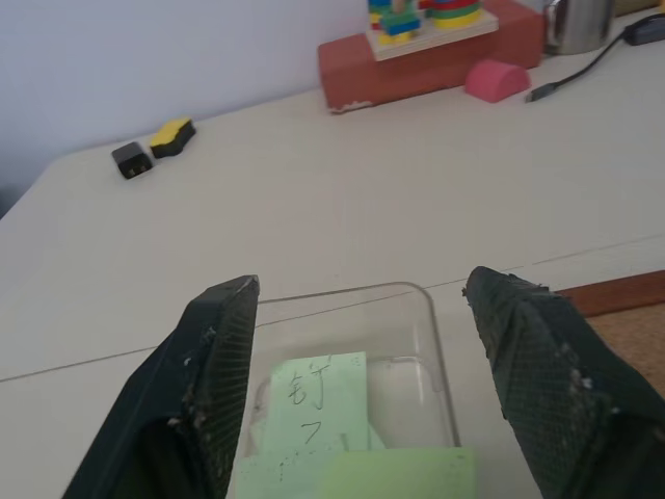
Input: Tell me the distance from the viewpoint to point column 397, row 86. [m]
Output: 0.483 m.
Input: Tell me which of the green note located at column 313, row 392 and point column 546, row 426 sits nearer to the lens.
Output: Point column 546, row 426.
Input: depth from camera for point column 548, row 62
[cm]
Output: 47.5 cm.
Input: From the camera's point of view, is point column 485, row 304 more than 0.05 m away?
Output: Yes.
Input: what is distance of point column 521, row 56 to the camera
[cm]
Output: 46.3 cm.
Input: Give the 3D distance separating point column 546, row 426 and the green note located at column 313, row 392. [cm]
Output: 16.5 cm.
